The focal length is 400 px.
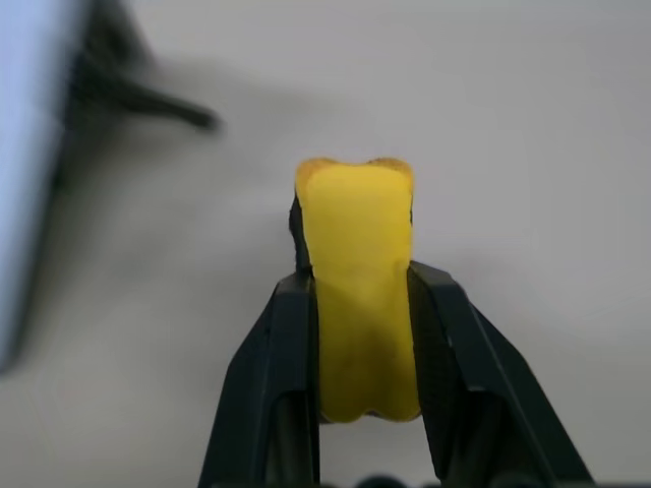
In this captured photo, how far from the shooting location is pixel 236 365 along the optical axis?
0.07m

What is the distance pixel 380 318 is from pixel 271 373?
3.5cm

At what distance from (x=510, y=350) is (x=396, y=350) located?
2.8 cm

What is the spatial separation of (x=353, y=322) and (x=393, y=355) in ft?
0.04

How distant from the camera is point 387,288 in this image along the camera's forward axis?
0.09 m

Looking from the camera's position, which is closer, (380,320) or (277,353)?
(277,353)

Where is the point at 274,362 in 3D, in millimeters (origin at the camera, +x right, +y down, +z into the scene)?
(-7, 19, 64)

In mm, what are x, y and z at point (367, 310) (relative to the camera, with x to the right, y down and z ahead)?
(11, 15, 90)

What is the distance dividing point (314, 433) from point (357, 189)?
53mm

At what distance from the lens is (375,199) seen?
0.309ft

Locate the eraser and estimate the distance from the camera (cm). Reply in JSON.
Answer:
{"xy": [359, 275], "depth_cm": 9.2}

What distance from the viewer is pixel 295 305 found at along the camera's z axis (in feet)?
0.25

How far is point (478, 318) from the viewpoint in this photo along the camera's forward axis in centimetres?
7.1

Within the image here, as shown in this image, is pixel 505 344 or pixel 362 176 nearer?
pixel 505 344

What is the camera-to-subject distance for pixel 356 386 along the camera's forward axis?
89 mm

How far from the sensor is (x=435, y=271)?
0.09 meters

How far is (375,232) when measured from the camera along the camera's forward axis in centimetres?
9.3
